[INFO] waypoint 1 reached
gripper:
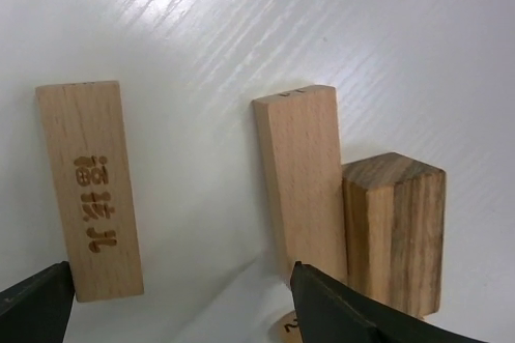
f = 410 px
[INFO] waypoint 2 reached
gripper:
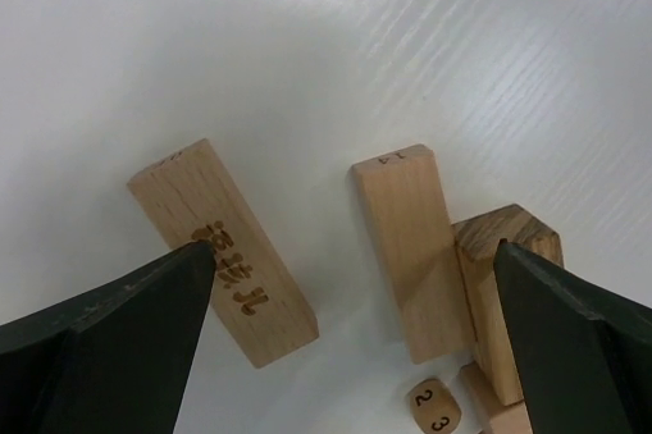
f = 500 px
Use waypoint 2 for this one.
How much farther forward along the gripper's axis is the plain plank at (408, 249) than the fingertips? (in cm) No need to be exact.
1 cm.
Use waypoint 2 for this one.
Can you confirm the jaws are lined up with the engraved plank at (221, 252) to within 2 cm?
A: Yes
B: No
B
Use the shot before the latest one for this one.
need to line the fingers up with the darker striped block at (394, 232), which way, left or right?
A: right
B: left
A
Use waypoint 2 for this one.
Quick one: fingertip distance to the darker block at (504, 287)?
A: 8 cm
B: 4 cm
B
